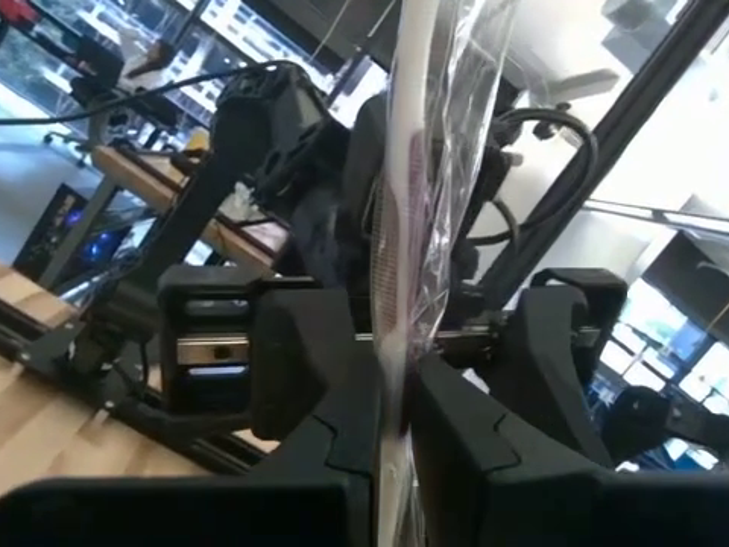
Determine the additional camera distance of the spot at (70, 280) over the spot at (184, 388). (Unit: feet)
5.9 feet.
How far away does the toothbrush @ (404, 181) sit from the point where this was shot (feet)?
0.3 feet.
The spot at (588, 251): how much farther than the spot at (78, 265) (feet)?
6.8 feet.
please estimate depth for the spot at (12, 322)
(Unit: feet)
1.9 feet.
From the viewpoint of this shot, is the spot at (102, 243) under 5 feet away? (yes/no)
No.
